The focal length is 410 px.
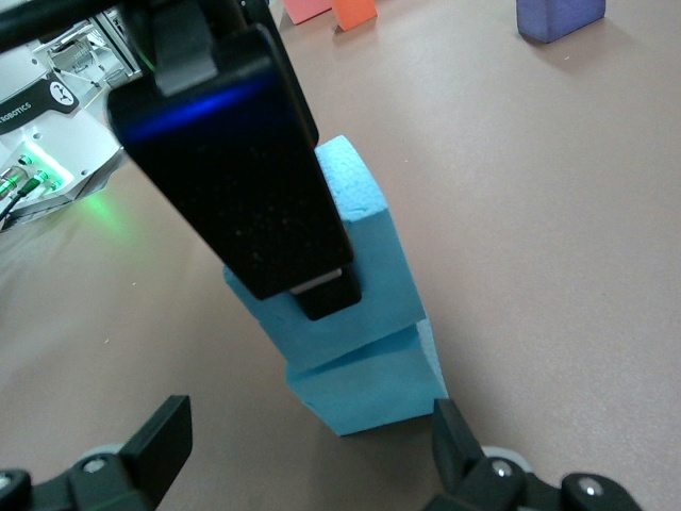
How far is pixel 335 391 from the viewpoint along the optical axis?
188mm

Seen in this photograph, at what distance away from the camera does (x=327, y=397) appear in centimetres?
19.1

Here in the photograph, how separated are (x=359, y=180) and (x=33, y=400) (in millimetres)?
361

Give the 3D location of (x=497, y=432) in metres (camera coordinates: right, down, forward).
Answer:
(0.072, 0.082, 0.192)

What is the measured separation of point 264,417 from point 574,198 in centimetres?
24.0

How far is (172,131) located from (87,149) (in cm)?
65.5

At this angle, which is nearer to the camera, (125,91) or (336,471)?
(125,91)

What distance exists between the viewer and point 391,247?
0.454ft

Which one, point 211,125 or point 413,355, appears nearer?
point 211,125

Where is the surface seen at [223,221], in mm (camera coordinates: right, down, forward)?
(-29, -9, 102)

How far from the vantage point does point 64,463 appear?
281 mm

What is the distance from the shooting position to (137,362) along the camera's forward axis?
1.059 feet

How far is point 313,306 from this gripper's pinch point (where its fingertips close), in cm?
4.7

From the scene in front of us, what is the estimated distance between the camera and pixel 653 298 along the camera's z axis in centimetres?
20.5

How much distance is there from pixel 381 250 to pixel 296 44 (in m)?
0.712

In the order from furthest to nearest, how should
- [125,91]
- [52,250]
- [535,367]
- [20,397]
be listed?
1. [52,250]
2. [20,397]
3. [535,367]
4. [125,91]

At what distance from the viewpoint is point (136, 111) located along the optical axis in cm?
8.2

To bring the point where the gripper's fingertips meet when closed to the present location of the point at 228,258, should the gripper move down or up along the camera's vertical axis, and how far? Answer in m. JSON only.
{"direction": "up", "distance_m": 0.059}

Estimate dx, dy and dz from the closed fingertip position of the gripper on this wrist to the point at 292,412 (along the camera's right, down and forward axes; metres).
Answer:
(-0.019, 0.031, 0.077)

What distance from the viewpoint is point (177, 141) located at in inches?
3.36

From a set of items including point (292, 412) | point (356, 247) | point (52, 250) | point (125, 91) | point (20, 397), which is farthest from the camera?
point (52, 250)

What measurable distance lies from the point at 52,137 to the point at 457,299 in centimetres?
62.6

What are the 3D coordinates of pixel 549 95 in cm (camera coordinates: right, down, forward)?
(17.7, -13.9, 35.0)

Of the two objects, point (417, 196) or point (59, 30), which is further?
point (417, 196)

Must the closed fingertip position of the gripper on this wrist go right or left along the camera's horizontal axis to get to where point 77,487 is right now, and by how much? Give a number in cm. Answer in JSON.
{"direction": "left", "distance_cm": 5.3}

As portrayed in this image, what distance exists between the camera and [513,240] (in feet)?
0.861

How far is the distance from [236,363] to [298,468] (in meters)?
0.091
